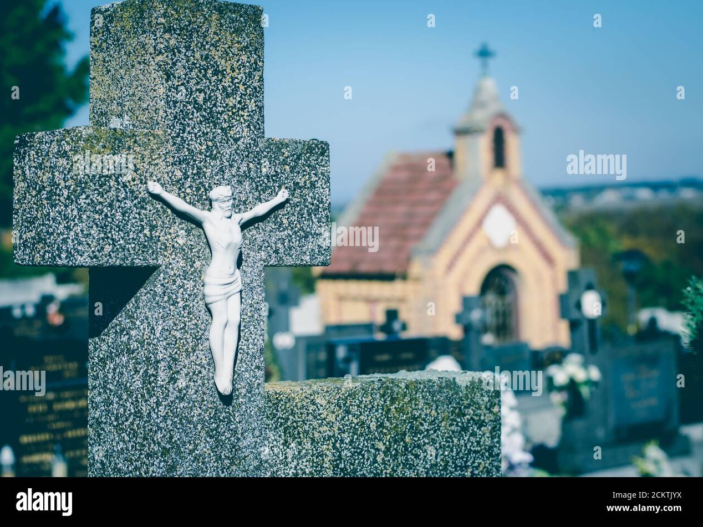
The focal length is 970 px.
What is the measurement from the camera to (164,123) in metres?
3.23

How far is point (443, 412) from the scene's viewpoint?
146 inches

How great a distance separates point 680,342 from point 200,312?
32.7ft

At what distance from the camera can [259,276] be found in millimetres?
3399

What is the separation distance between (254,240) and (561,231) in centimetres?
1851

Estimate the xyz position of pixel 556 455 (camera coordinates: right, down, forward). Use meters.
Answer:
(2.19, 2.05, 10.37)

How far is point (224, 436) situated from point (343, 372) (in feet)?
21.2

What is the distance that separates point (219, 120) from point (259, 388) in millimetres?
935

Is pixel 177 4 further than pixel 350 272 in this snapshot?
No

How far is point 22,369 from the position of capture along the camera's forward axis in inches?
366

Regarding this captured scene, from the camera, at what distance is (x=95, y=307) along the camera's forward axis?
11.1 feet

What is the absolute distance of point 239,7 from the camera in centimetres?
337

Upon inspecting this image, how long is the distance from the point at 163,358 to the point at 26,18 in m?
21.6

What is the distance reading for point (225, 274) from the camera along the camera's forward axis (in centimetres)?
324

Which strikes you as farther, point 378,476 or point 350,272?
point 350,272

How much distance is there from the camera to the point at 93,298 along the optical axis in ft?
11.2

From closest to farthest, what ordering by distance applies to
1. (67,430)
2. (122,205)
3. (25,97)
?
(122,205) → (67,430) → (25,97)

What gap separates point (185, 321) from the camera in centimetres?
322

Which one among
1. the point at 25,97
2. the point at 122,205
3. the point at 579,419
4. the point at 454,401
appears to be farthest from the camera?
the point at 25,97

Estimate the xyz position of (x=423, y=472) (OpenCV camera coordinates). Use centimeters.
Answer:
(27, 78, 362)

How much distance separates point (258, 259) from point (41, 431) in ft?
20.1

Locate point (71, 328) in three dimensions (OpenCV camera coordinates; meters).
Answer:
(-4.19, 0.98, 14.53)
